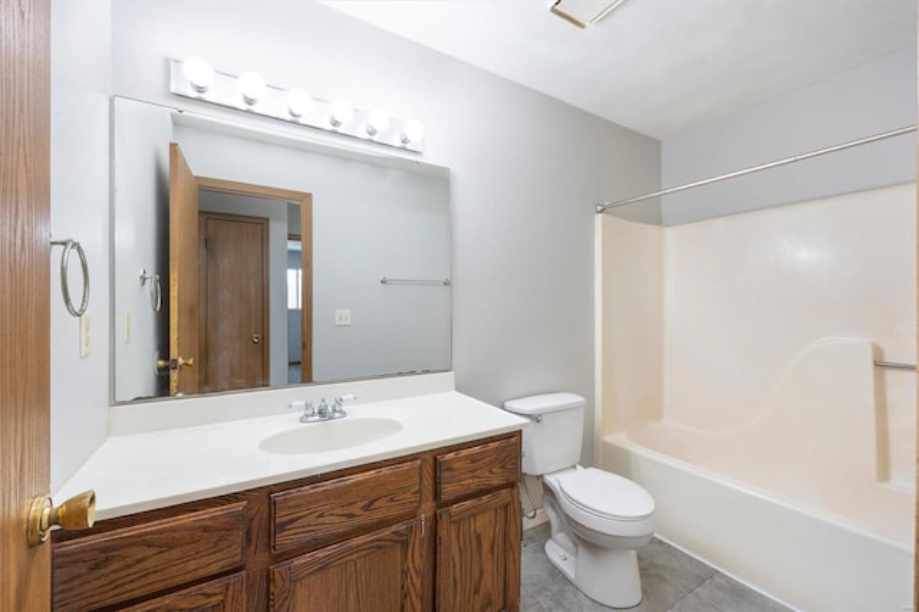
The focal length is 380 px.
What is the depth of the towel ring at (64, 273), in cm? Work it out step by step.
Endpoints: (65, 238), (82, 316)
Actual size ≈ 17.1 cm
Size in pixels = √((82 − 65)² + (316 − 238)²) = 80 px
Depth = focal length × actual size / size in pixels = 380 × 17.1 / 80 = 81.2 cm
